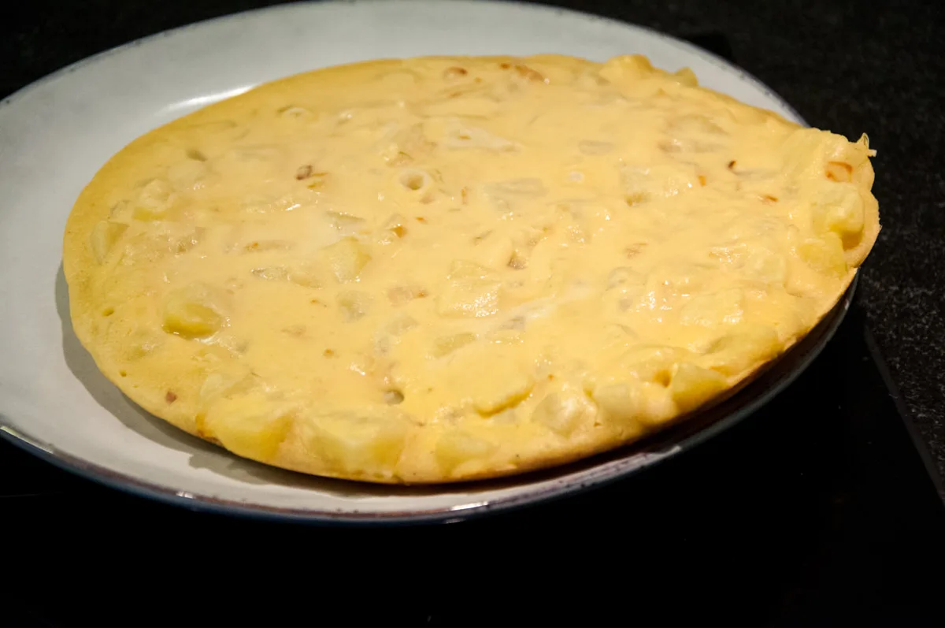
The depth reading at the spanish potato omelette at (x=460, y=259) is 35.3cm.
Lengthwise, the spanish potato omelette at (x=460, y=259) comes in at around 22.5cm.
